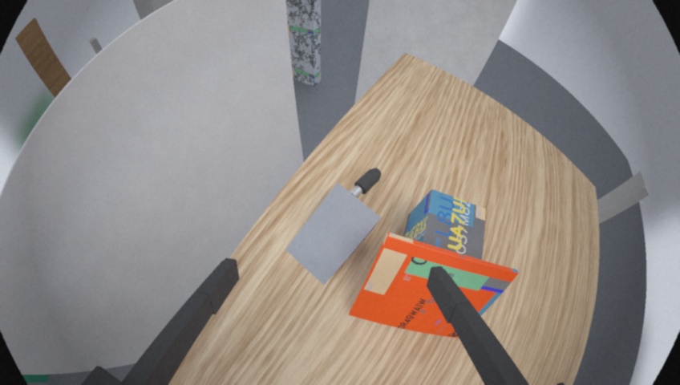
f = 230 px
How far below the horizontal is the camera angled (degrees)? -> 64
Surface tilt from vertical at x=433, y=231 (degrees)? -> 90
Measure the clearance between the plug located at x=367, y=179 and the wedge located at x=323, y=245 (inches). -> 0.4
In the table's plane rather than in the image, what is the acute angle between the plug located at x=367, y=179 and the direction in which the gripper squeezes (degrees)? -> 47
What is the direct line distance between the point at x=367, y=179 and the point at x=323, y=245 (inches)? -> 3.3
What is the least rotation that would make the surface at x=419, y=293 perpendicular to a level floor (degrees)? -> 38
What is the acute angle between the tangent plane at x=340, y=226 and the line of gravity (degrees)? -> 65
